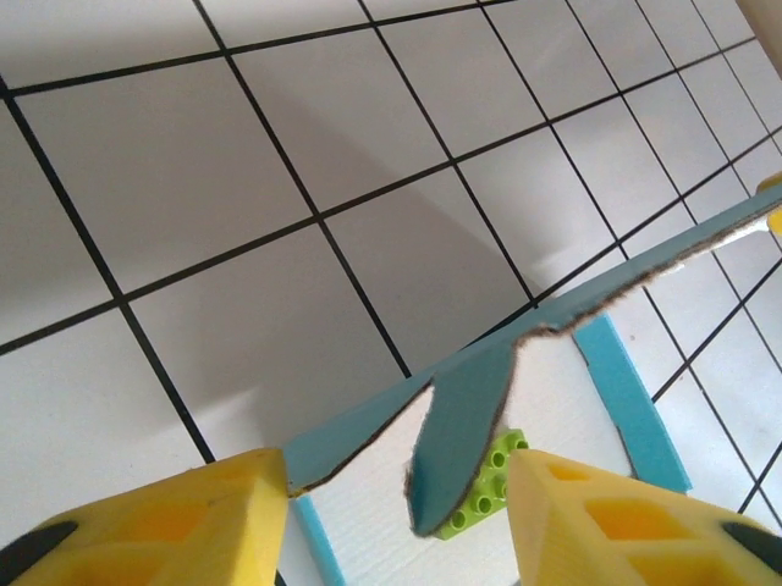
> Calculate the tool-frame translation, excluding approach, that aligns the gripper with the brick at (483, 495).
Right 1.7in, down 4.7in
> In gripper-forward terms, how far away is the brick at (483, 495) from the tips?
3.9in
